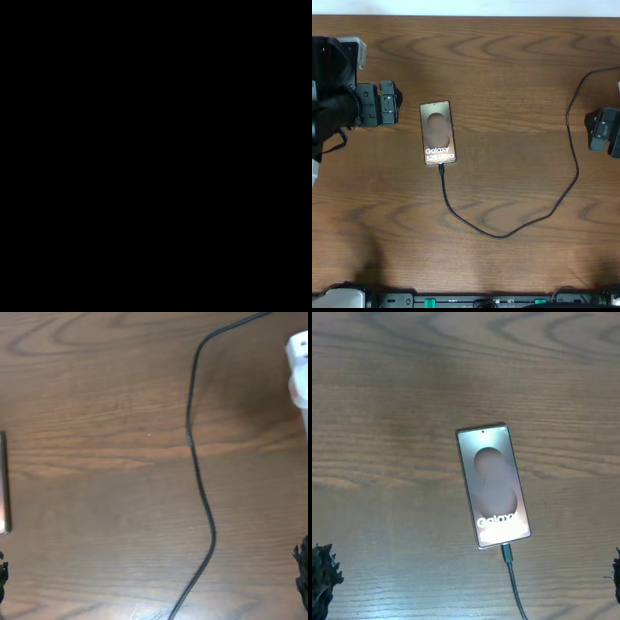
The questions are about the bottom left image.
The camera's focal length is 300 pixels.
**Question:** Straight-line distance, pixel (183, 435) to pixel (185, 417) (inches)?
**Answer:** about 1.1 inches

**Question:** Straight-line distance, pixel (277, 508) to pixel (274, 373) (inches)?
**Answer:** about 7.1 inches

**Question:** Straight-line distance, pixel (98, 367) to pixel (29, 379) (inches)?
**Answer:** about 4.9 inches

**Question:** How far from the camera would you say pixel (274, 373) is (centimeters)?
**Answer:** about 40.5 centimeters

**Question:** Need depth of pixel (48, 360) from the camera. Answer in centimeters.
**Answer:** about 48.8 centimeters

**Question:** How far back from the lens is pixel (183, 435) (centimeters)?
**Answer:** about 41.1 centimeters

